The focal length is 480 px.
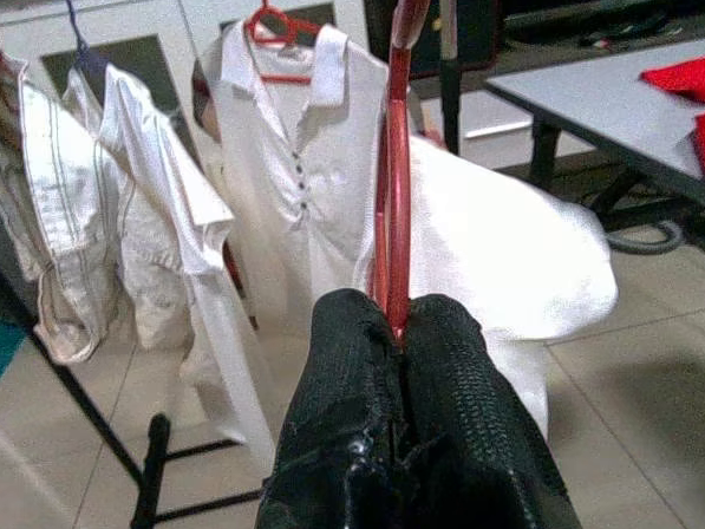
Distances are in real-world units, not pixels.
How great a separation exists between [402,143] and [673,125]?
1.548 feet

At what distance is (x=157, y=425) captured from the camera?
43.89 inches

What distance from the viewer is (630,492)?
2.916 feet

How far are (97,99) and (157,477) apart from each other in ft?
2.56

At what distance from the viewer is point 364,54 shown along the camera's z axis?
504mm

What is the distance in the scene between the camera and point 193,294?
617 millimetres

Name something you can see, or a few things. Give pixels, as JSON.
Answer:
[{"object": "red hanger", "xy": [392, 163]}]

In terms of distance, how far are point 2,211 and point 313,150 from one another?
42.2 cm

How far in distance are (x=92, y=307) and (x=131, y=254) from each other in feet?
0.28

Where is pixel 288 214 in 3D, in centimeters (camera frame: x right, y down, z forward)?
(-9.1, -7.2, 68.3)

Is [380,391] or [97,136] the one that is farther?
[97,136]

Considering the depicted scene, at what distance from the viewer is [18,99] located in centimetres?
58.1

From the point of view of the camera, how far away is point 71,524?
0.98 metres

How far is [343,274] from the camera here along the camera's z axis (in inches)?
27.95

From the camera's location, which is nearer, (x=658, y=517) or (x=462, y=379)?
(x=462, y=379)

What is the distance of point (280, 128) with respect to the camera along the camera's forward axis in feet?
2.05

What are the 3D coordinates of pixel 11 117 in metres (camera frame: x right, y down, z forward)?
(-0.421, -0.181, 0.586)

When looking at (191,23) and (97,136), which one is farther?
(191,23)
